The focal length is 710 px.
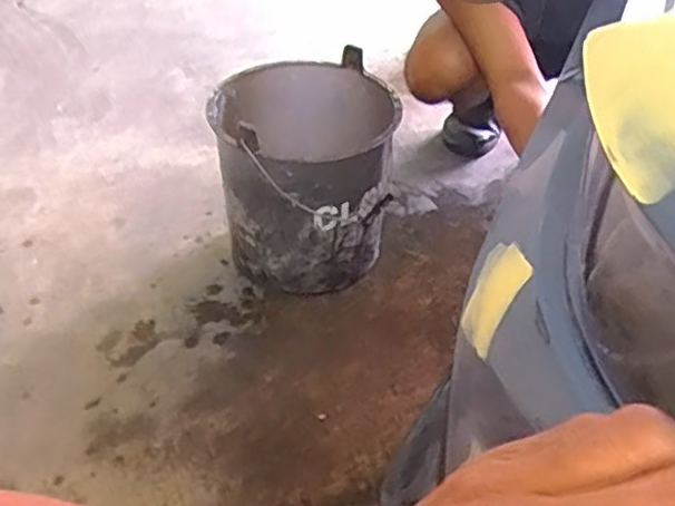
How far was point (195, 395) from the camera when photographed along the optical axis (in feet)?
3.448

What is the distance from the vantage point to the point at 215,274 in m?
1.227

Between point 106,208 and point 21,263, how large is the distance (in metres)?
0.202

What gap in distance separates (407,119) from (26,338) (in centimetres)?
91.0

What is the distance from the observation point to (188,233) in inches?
51.63

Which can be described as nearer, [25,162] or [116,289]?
[116,289]

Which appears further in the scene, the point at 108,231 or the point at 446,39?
the point at 108,231

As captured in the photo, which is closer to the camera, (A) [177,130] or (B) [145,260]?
(B) [145,260]

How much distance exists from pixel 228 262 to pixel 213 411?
1.015ft

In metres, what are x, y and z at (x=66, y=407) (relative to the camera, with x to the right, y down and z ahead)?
(-0.390, 0.222, 1.021)

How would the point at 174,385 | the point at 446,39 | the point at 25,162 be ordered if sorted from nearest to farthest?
the point at 174,385, the point at 446,39, the point at 25,162

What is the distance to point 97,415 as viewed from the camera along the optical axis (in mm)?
1019

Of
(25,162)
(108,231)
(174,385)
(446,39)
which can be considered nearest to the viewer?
(174,385)

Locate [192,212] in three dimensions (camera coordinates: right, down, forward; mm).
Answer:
(-276, -77, 1347)

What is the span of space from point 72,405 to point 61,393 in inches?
0.98

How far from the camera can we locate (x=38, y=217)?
138.7 centimetres

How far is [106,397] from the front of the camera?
1.034 meters

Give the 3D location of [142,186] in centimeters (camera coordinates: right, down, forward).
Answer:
(-39.9, -13.5, 145.0)

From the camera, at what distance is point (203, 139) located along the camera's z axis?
154.0cm

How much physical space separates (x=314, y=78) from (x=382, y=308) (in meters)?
0.405

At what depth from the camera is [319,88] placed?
1194 mm

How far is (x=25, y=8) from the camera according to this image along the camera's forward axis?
2.286m

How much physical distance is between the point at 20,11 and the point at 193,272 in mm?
1571
